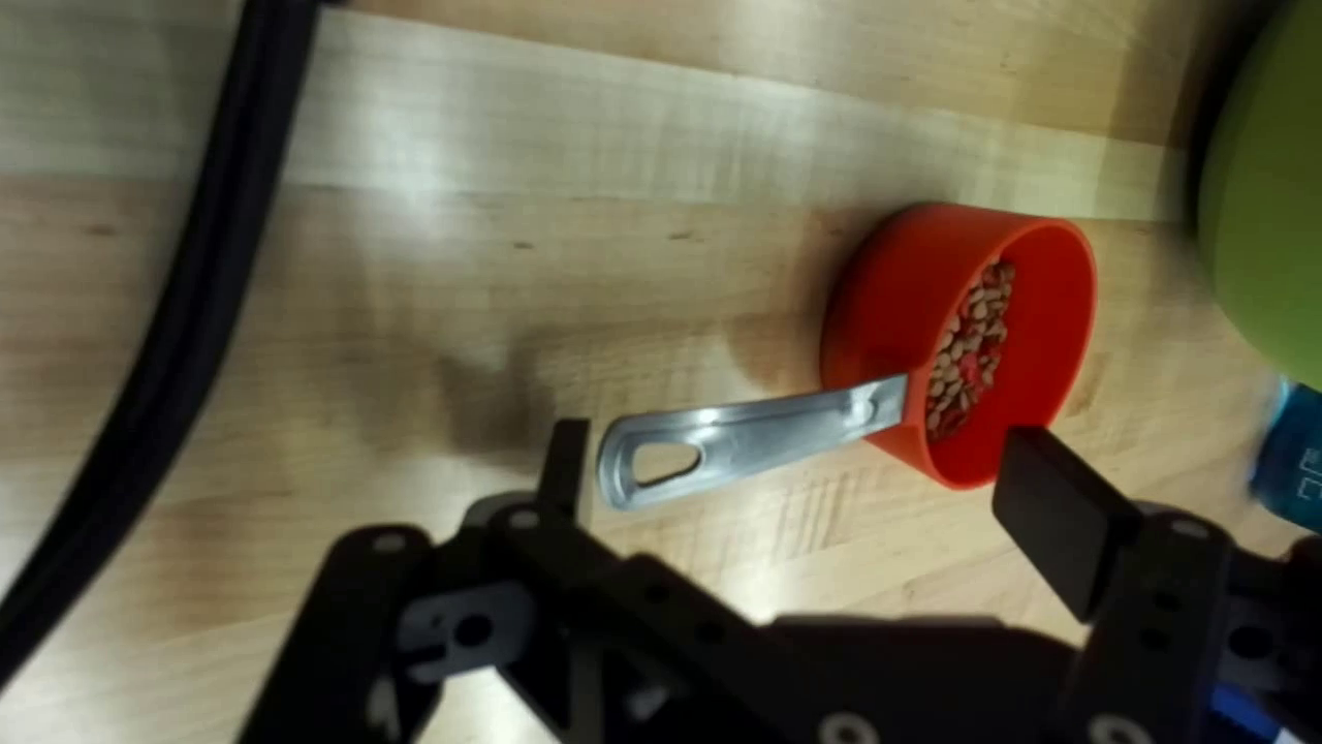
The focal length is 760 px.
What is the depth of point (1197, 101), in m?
0.273
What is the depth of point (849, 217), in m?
0.190
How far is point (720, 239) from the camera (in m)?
0.169
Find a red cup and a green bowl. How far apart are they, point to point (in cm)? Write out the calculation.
Red cup: at (930, 251), depth ~ 17.6 cm
Green bowl: at (1260, 192), depth ~ 24.8 cm
Offset across the image ~ 13.7 cm
Depth offset = 24.8 - 17.6 = 7.2 cm
Distance = sqrt(offset across the image**2 + depth offset**2) = sqrt(13.7**2 + 7.2**2) = 15.5 cm
